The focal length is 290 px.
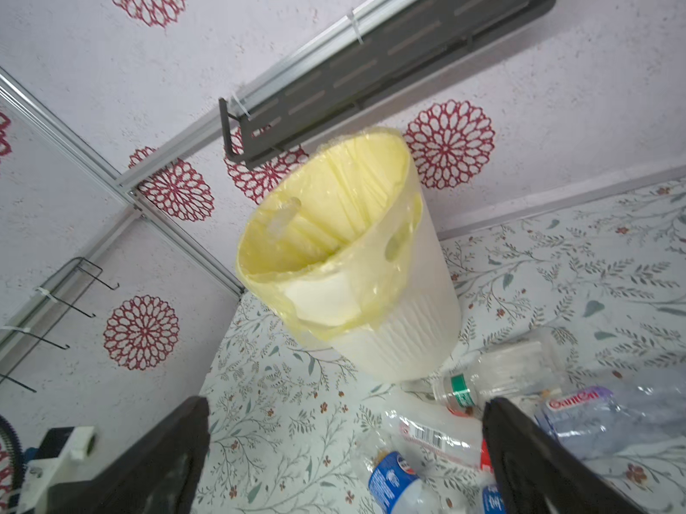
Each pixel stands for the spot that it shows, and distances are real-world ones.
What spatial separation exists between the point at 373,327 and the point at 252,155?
0.343m

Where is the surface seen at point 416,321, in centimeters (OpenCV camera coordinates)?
(9.8, 7.9, 37.9)

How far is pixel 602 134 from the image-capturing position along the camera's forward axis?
471 millimetres

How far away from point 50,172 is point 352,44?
70.0 cm

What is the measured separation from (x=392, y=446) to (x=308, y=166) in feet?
1.406

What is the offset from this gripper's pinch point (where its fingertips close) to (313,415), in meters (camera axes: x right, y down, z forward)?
(-0.055, 0.221, 0.434)

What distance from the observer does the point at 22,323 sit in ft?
1.794

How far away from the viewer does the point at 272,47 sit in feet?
1.529

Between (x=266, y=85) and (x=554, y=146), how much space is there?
51.7cm

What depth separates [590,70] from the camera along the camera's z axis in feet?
1.358

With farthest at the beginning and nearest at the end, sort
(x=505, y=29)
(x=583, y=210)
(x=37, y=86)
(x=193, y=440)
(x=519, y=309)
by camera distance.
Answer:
1. (x=37, y=86)
2. (x=583, y=210)
3. (x=519, y=309)
4. (x=505, y=29)
5. (x=193, y=440)

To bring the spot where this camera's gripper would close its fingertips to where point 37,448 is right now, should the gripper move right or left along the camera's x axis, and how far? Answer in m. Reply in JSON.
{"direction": "left", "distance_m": 0.327}

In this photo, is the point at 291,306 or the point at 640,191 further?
the point at 640,191

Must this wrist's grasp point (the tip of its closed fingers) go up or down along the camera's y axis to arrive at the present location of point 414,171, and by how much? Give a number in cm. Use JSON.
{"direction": "up", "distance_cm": 13.9}

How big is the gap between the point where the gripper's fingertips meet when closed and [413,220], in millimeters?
237

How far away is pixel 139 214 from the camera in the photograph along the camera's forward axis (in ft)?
2.497

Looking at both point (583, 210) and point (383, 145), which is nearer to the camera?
point (383, 145)

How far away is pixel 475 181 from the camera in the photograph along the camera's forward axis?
1.894 feet

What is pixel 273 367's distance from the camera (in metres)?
0.656

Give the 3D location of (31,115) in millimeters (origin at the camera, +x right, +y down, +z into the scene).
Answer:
(-664, -283, 621)

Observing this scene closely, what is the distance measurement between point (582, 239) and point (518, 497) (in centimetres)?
52.9

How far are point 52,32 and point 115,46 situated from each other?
0.117 m

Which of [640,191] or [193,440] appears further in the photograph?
[640,191]

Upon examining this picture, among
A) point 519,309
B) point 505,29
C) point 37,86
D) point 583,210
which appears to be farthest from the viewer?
point 37,86

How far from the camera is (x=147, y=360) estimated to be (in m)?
0.728

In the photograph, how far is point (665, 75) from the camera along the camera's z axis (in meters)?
0.400

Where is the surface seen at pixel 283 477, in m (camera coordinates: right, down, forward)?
(-0.098, 0.344, 0.487)
